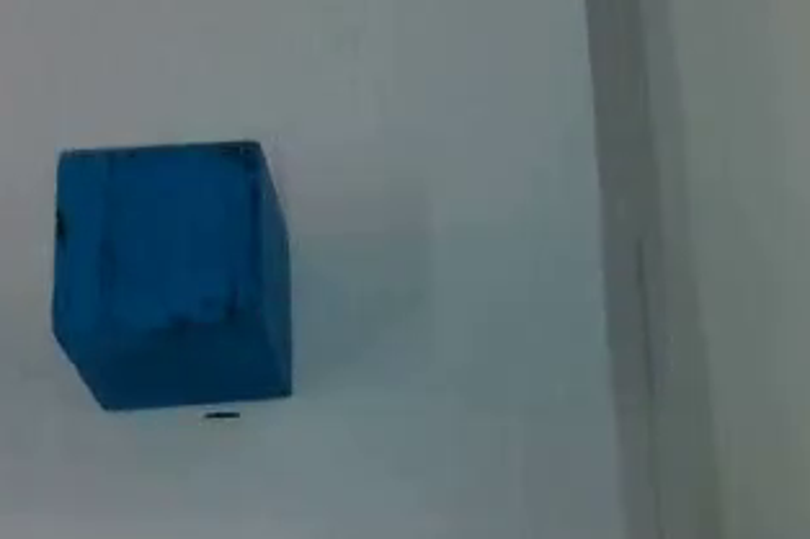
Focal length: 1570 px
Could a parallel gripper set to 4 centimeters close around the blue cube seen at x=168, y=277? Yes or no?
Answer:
no
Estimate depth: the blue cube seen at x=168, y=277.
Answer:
0.363 meters
